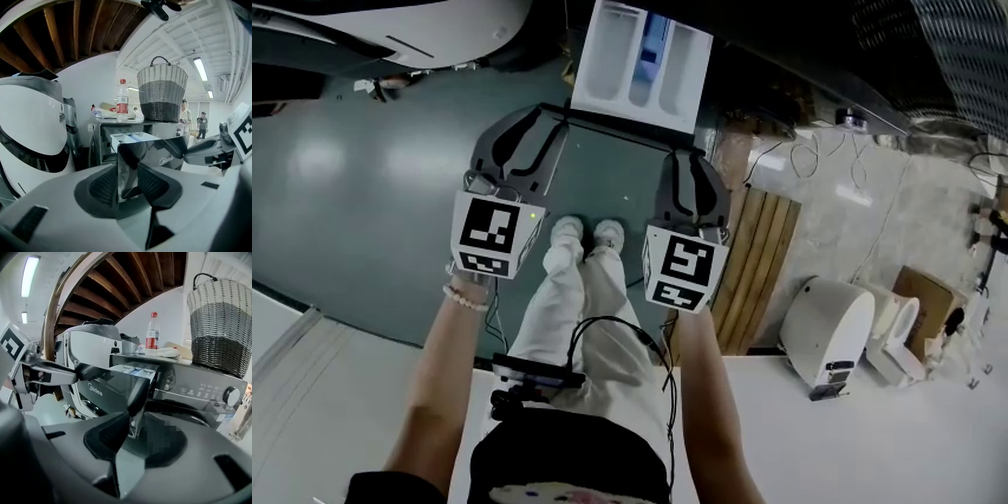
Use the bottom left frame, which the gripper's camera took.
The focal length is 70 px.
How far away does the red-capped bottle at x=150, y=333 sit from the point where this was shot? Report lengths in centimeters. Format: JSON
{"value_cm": 30.2}
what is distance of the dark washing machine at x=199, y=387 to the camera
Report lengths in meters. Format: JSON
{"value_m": 0.152}
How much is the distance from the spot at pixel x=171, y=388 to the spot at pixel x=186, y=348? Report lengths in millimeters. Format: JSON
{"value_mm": 1547}
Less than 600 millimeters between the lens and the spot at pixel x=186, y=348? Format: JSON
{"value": false}
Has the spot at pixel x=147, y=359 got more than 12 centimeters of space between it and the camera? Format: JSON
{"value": true}
